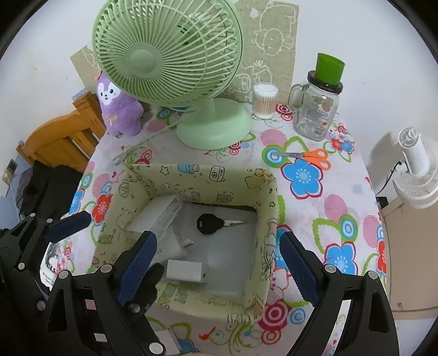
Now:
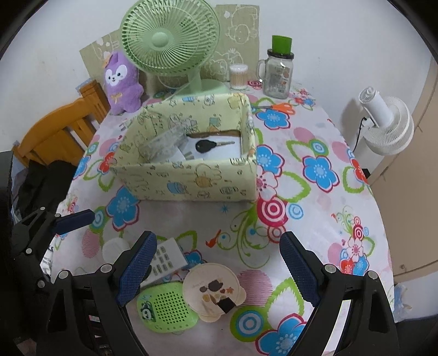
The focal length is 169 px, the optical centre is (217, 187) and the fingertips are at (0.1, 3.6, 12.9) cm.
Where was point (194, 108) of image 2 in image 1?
[195, 180]
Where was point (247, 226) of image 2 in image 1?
[242, 329]
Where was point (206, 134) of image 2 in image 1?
[212, 205]
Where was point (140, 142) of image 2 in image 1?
[126, 221]
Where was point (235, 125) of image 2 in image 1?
[251, 203]
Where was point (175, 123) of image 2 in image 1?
[171, 191]
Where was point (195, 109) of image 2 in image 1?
[197, 182]
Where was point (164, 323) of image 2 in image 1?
out of view
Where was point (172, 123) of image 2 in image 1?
[167, 190]
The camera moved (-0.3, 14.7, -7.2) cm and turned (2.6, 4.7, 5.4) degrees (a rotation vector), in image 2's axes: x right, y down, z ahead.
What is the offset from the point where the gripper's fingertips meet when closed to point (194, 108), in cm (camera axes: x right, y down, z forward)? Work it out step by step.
In image 1: (195, 180)
Lens distortion: too large to triangulate
Estimated depth ≈ 27.8 cm
Right of the camera ≈ -4.2 cm
Down from the camera ≈ -14.2 cm
From the fingertips = (right, down, depth) - fingertips = (-4.2, -14.2, 27.8) - (0.1, 3.6, 12.9) = (-4.3, -17.8, 14.9) cm
If I closed now, would that point be between the fingertips? no
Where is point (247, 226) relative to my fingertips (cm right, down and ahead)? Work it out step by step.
In image 1: (242, 329)
Lens distortion: too large to triangulate
Estimated depth ≈ 24.1 cm
Right of the camera ≈ 4.4 cm
Down from the camera ≈ 5.8 cm
From the fingertips = (right, down, depth) - fingertips = (4.4, 5.8, 24.1) - (0.1, 3.6, 12.9) = (4.3, 2.2, 11.2) cm
If I closed now, would that point be between the fingertips? no
